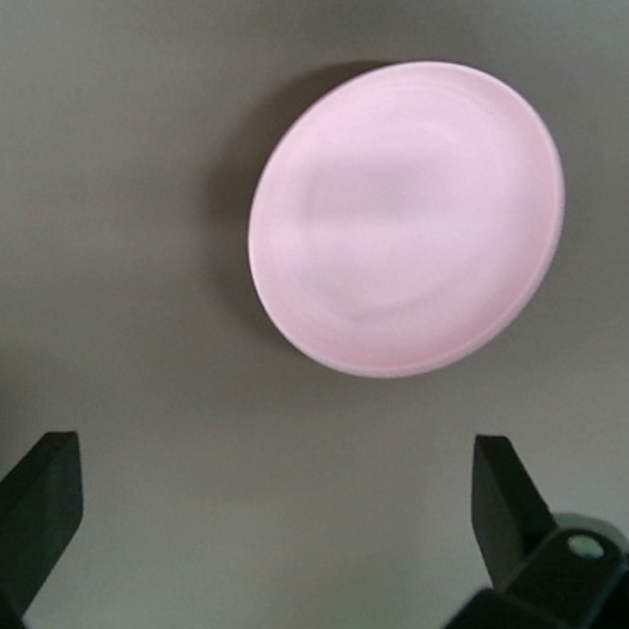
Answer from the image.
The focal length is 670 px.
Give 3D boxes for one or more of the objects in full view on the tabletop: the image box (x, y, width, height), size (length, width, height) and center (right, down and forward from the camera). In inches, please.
pink plate: [249, 62, 315, 314]; [7.7, 7.6, 0.9]; [2.2, -2.2, 16.2] in

